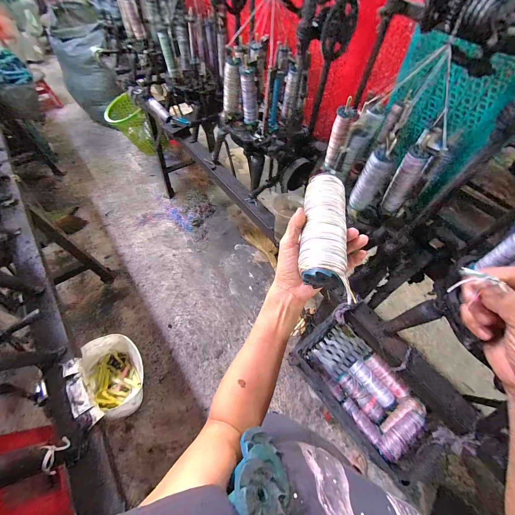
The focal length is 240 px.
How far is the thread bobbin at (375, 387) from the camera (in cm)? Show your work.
Edges: (353, 363), (393, 407)
True size ≈ 19.5 cm
Size in pixels = sqrt((393 - 353)^2 + (407 - 363)^2) = 59 px
Depth = focal length * true size / size in pixels = 240 * 19.5 / 59 = 79.3 cm
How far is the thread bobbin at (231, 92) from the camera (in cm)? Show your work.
Edges: (230, 57), (230, 119)
True size ≈ 21.0 cm
Size in pixels = 119 - 57 = 62 px
Depth = focal length * true size / size in pixels = 240 * 21.0 / 62 = 81.3 cm
